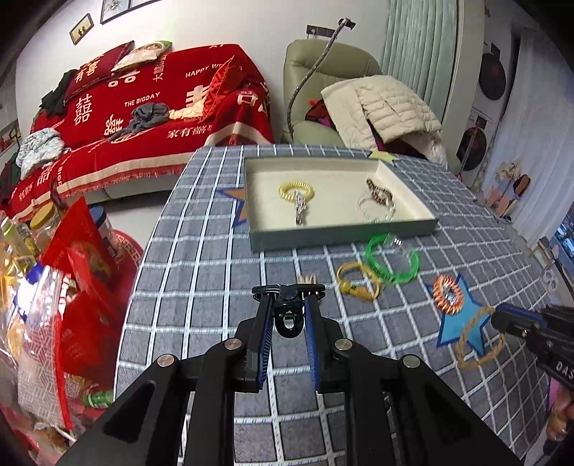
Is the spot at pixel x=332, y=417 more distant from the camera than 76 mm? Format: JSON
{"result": true}

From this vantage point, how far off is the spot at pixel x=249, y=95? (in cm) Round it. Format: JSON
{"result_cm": 81}

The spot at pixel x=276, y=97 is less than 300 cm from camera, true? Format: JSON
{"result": true}

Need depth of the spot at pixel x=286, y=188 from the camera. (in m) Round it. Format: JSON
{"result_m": 0.36}

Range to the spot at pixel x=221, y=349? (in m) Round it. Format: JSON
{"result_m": 0.07}

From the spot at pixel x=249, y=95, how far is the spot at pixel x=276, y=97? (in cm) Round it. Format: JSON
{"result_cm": 80}

